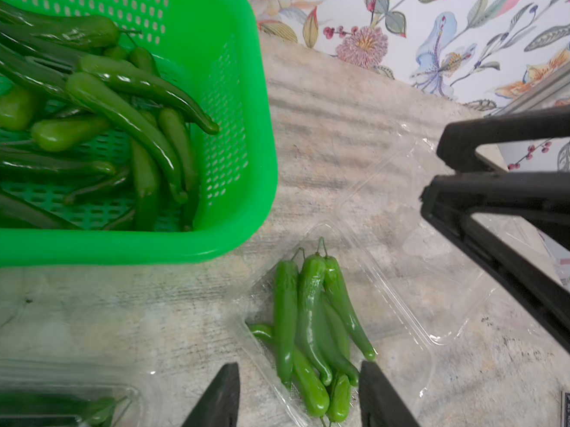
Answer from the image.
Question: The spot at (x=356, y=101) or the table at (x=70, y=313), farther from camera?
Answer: spot at (x=356, y=101)

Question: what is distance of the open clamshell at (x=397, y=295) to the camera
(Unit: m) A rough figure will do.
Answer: 0.34

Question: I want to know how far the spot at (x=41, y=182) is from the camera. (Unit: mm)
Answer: 219

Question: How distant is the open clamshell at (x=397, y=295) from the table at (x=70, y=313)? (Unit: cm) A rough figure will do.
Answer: 31

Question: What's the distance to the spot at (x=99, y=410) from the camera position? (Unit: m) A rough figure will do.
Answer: 0.17

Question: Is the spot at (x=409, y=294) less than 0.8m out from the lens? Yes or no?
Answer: Yes.

